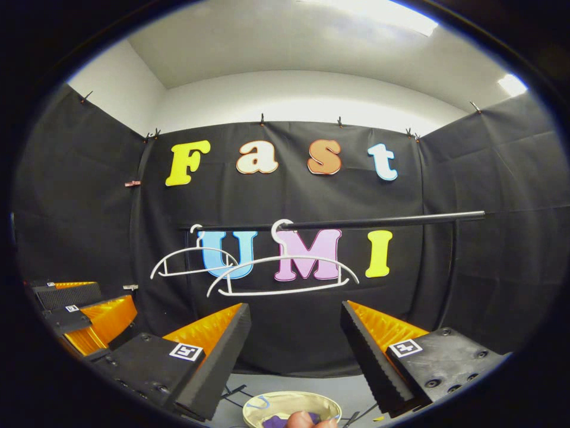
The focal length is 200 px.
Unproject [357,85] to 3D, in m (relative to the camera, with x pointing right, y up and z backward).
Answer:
(0.771, 1.595, -1.504)

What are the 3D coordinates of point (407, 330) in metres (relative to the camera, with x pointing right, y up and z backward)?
(0.072, -0.078, -0.074)

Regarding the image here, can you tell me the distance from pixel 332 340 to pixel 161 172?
153.8 cm

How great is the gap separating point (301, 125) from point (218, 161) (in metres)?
0.569

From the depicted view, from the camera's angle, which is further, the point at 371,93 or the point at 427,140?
the point at 371,93

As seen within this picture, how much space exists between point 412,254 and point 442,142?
904 mm

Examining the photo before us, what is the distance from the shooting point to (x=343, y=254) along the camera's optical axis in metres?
0.917

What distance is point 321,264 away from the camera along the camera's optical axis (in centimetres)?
90.3

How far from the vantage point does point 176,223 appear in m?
0.927

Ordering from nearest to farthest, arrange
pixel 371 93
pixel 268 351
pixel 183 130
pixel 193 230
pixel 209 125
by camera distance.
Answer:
pixel 193 230 < pixel 268 351 < pixel 183 130 < pixel 209 125 < pixel 371 93

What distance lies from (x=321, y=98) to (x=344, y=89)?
0.372 meters

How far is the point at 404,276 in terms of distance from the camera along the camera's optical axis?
0.899m

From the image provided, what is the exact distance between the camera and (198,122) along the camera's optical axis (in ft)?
3.998

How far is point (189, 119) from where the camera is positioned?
4.150 ft

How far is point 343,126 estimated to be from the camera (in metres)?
1.096

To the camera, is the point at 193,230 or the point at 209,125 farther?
the point at 209,125

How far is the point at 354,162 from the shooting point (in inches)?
41.00

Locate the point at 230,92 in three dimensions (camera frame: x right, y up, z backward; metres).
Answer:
(-0.532, 1.308, -1.397)

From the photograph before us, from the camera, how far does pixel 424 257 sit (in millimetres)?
895

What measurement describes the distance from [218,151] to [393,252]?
1.208 m

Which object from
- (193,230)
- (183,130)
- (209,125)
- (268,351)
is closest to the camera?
(193,230)

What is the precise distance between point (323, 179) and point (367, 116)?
1.031 m

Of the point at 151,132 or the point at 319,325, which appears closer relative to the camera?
the point at 319,325
